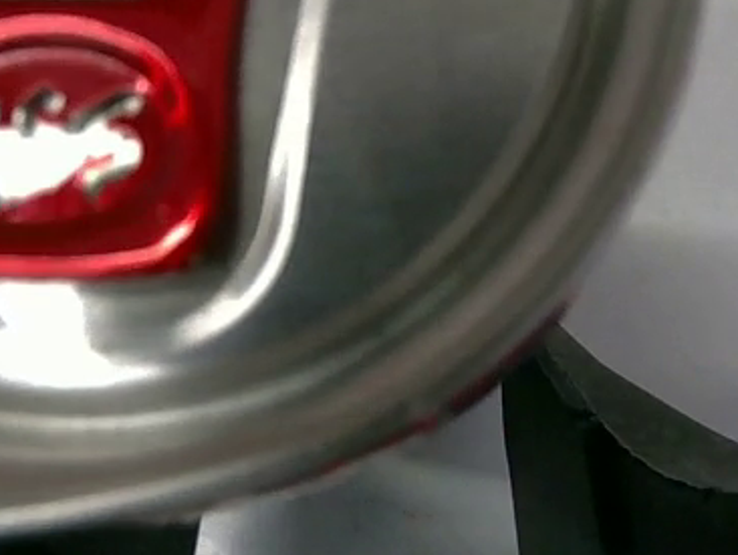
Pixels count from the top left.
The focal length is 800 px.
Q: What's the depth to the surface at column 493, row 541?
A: Looks like 15.8cm.
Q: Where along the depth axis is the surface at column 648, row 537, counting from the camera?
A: About 6.3cm from the camera.
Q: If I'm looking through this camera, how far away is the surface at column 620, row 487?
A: Looks like 7.1cm.
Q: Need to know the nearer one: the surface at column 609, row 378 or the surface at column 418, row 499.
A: It looks like the surface at column 609, row 378 is nearer.
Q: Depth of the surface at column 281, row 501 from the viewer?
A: It's 16.5cm away.
